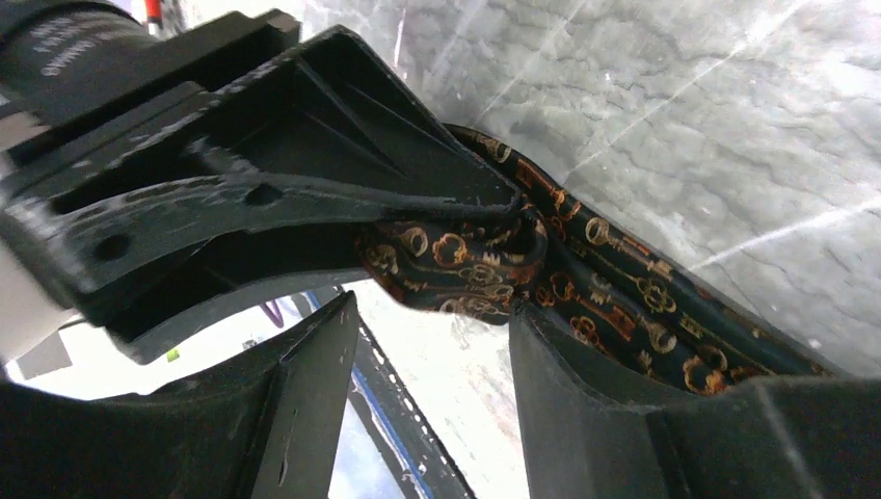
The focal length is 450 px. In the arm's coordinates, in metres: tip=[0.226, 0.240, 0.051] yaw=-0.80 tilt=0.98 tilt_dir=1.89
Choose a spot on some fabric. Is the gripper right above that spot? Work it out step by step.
Fabric: at (552, 257)
Spot straight below the gripper: (431, 303)
Gap right in the image ≈ 0.018 m
Gap up in the image ≈ 0.014 m
Image right, in the arm's axes = (cos(yaw), sin(yaw)) = (cos(-0.80), sin(-0.80)) = (0.697, -0.717)
Image up, in the arm's axes = (-sin(yaw), cos(yaw)) = (0.717, 0.697)
Move = gap right × image right + gap up × image up = 0.018 × (0.697, -0.717) + 0.014 × (0.717, 0.697) = (0.023, -0.003) m
Target = tip + move = (0.226, 0.240) + (0.023, -0.003) = (0.249, 0.237) m
Distance to move = √(0.023² + (-0.003)²) = 0.023 m
Lined up (within 0.02 m)? 0.023 ≥ 0.02, so no
